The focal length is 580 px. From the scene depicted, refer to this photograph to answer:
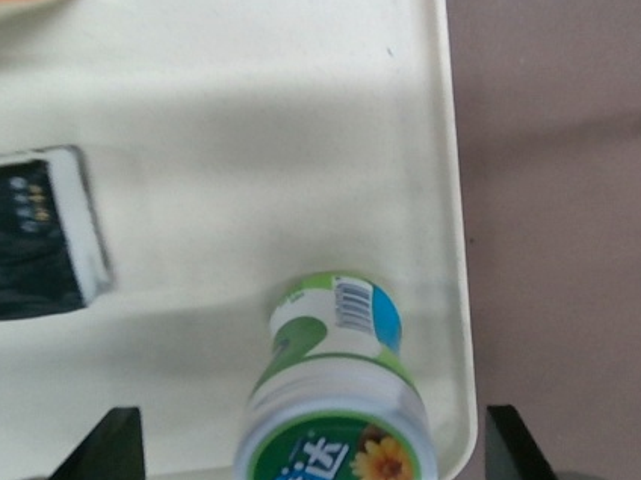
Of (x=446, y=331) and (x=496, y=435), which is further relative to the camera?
(x=446, y=331)

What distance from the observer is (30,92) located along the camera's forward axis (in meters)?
0.20

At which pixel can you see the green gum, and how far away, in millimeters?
[336, 429], 149 millimeters

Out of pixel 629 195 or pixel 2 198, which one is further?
pixel 629 195

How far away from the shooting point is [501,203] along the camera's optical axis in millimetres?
215

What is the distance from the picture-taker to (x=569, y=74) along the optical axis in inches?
7.80

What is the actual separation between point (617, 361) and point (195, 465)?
184 mm

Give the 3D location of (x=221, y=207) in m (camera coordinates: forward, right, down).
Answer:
(0.217, -0.036, -0.012)

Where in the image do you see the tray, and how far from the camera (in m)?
(245, 76), 0.201 m

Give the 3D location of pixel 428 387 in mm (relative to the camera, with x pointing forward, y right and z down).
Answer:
(239, 44, 60)

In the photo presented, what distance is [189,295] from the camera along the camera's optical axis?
0.754ft

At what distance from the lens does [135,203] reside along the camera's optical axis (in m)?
0.22

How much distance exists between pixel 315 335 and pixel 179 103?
0.310 ft

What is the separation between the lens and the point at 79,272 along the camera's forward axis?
198 millimetres

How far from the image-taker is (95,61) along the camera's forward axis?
0.658 ft

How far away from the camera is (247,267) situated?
22.5 centimetres

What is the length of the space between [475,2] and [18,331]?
0.21 meters

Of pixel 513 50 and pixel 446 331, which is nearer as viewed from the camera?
pixel 513 50

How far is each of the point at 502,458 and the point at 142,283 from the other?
6.10 inches
